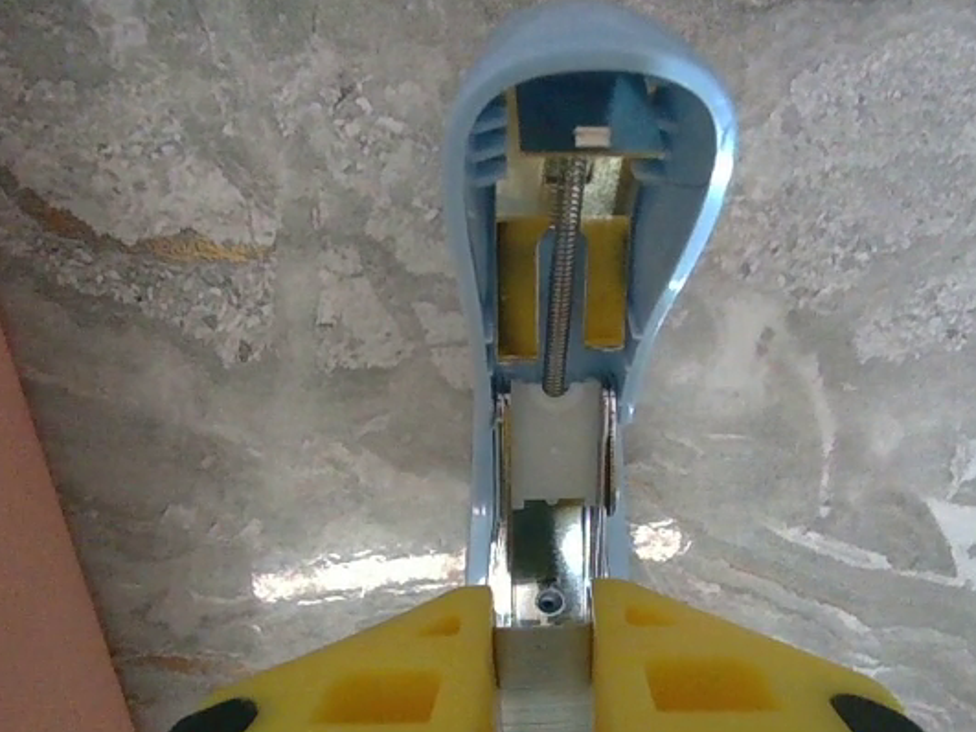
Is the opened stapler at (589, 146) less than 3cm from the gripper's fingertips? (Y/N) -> N
